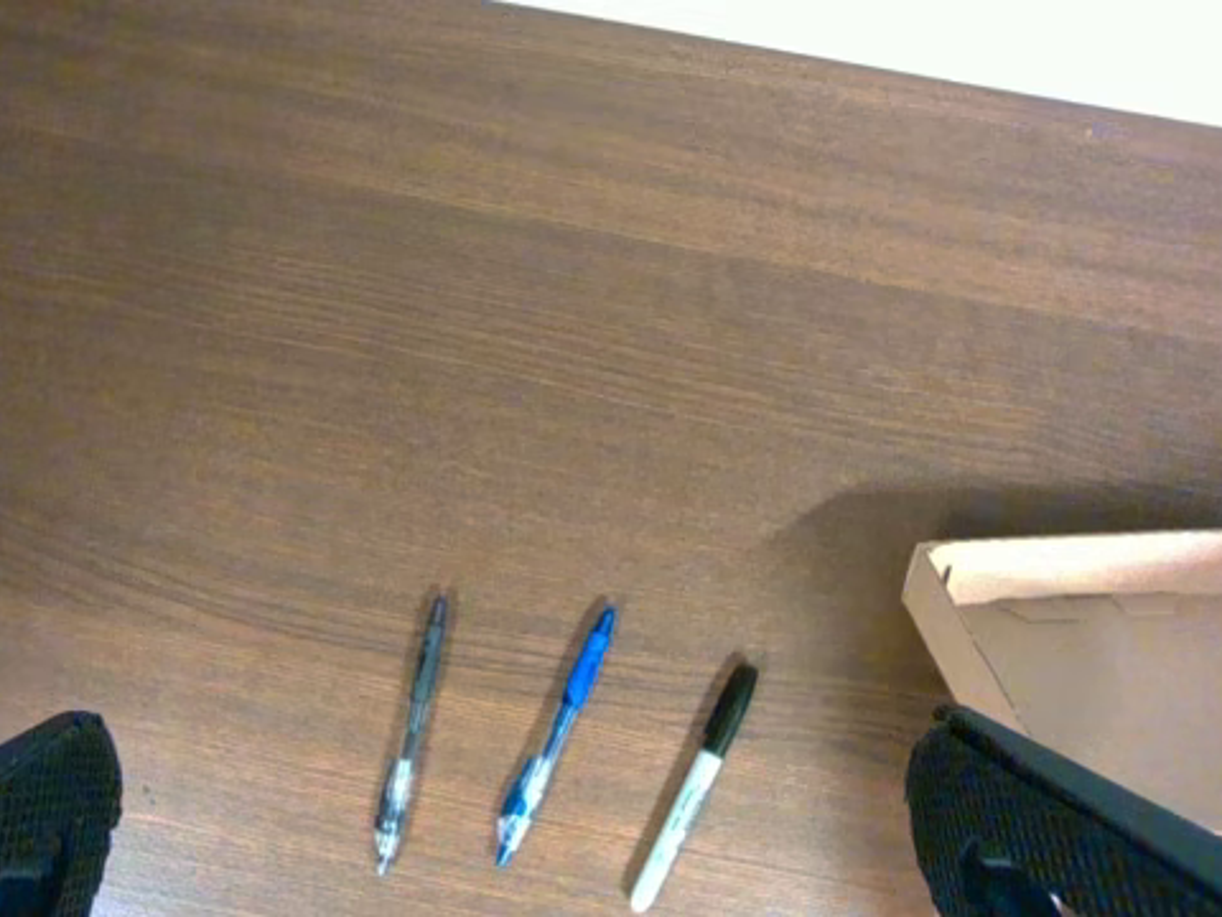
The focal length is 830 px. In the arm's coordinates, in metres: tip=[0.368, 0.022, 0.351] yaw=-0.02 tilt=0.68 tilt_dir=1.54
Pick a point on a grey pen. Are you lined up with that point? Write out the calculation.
Grey pen: pixel (400, 775)
Spot straight below the gripper: (516, 669)
Error right in the picture ~ -0.060 m
Error up in the picture ~ -0.055 m
Picture right, in the arm's axes = (cos(yaw), sin(yaw)) = (cos(-0.02), sin(-0.02)) = (1.000, -0.020)
Picture up, in the arm's axes = (-sin(yaw), cos(yaw)) = (0.020, 1.000)
Move = error right * picture right + error up * picture up = -0.060 * (1.000, -0.020) + (-0.055) * (0.020, 1.000) = (-0.061, -0.054) m
New position = tip + move = (0.368, 0.022) + (-0.061, -0.054) = (0.307, -0.032) m
Distance to move = sqrt((-0.061)**2 + (-0.054)**2) = 0.081 m
Lined up (within 0.02 m)? 0.081 >= 0.02, so no
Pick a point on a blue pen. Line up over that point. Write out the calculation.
Blue pen: pixel (525, 798)
Spot straight below the gripper: (516, 669)
Error right in the picture ~ 0.006 m
Error up in the picture ~ -0.066 m
Picture right, in the arm's axes = (cos(yaw), sin(yaw)) = (cos(-0.02), sin(-0.02)) = (1.000, -0.020)
Picture up, in the arm's axes = (-sin(yaw), cos(yaw)) = (0.020, 1.000)
Move = error right * picture right + error up * picture up = 0.006 * (1.000, -0.020) + (-0.066) * (0.020, 1.000) = (0.005, -0.066) m
New position = tip + move = (0.368, 0.022) + (0.005, -0.066) = (0.373, -0.044) m
Distance to move = sqrt(0.005**2 + (-0.066)**2) = 0.066 m
Lined up before moving (within 0.02 m)? 0.066 >= 0.02, so no
